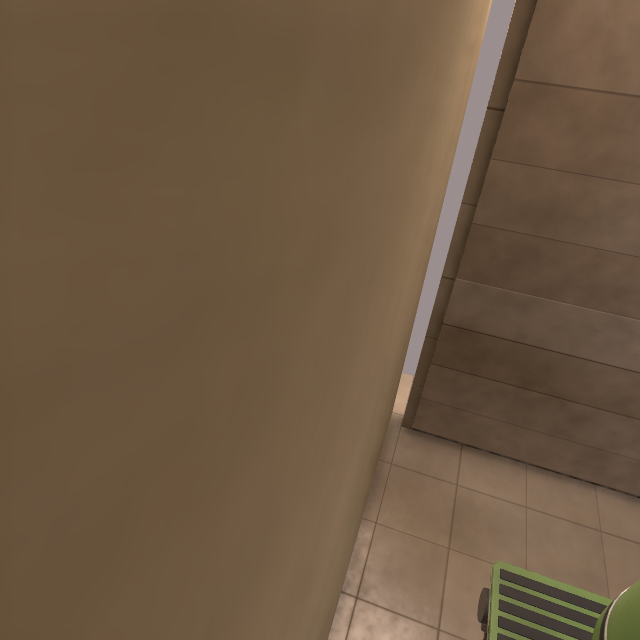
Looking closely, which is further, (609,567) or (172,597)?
(609,567)

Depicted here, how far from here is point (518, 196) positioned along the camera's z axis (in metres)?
1.479

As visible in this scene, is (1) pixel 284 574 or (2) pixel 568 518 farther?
(2) pixel 568 518

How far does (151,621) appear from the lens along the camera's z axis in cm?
12.1

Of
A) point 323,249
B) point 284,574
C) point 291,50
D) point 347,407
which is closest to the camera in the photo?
point 291,50

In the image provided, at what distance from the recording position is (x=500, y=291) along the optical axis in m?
1.695

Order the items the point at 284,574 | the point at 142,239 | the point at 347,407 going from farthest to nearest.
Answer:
the point at 347,407, the point at 284,574, the point at 142,239

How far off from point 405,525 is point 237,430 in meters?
2.021

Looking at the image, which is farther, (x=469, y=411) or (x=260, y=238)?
(x=469, y=411)

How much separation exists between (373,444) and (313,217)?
1071mm

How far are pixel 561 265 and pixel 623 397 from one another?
632mm

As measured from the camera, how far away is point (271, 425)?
0.609ft

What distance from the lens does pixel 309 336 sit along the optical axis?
0.210m

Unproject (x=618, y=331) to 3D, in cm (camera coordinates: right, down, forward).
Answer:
(103.5, 4.0, 163.9)

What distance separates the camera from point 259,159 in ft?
0.370

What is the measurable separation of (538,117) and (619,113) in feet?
0.651

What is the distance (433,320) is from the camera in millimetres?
1904

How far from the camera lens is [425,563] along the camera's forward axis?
1.843m

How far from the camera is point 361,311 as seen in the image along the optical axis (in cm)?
35.1

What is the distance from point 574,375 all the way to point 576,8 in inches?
47.94

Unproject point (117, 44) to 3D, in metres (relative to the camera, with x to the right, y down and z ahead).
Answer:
(-0.026, -0.036, 0.062)

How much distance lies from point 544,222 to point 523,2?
0.611m

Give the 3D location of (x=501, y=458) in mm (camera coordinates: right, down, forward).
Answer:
(859, 655, 2237)
